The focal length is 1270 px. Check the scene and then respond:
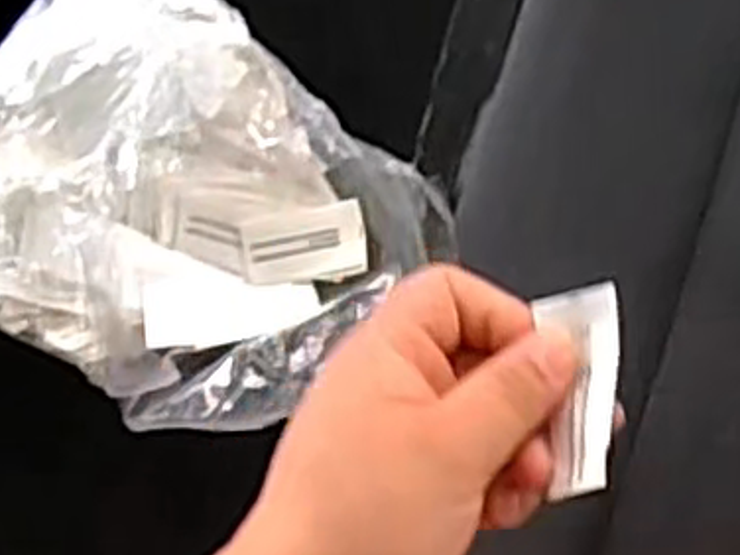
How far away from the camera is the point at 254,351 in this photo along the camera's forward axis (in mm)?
466

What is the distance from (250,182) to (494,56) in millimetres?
110

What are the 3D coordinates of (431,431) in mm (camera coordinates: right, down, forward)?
(17, 43, 346)

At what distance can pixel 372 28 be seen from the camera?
0.534 metres

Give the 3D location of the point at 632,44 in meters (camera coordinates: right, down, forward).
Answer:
(0.100, -0.088, 0.496)

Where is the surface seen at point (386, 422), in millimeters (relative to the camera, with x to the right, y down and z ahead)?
(5, 40, 343)

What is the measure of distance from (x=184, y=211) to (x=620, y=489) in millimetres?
197

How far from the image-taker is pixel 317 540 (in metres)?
0.335

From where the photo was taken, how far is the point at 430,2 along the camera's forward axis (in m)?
0.534

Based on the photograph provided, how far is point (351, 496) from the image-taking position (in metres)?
0.337

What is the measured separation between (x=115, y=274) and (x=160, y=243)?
0.075 ft

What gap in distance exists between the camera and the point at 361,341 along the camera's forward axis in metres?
0.369

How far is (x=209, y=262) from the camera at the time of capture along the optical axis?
1.654ft

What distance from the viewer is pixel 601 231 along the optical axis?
1.544 feet

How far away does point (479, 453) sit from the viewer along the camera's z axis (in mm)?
351
